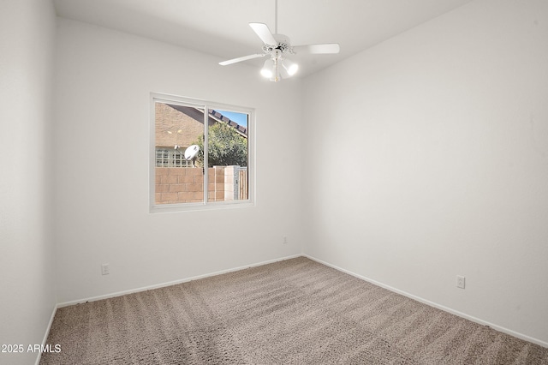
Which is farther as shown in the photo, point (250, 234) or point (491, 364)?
point (250, 234)

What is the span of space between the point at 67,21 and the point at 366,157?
353cm

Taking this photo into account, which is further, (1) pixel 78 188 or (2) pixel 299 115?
(2) pixel 299 115

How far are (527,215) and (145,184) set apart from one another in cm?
363

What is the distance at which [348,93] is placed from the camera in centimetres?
360

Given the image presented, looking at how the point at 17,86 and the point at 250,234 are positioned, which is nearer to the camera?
the point at 17,86

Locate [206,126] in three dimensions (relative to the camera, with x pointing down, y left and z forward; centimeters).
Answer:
(-74, 89, 357)

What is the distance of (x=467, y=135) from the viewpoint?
247cm

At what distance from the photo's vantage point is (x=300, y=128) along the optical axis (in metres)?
4.35

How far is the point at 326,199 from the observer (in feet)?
13.0

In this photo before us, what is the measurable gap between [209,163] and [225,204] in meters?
0.62

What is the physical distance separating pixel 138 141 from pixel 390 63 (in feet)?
9.87

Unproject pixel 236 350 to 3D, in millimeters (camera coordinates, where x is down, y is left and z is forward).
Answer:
(1277, 284, 2057)

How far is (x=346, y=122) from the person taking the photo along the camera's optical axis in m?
3.66

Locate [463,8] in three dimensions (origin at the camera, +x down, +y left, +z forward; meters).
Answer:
(-1.60, -1.74, 2.47)

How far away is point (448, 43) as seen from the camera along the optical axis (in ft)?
8.50

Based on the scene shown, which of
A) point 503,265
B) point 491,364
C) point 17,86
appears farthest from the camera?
point 503,265

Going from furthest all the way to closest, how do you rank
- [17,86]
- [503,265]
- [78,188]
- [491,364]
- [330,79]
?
[330,79] → [78,188] → [503,265] → [491,364] → [17,86]

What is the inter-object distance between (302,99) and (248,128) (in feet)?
3.52

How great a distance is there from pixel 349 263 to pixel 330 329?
4.72ft

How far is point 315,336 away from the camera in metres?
2.22

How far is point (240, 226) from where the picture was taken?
377 centimetres

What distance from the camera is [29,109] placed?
1771mm
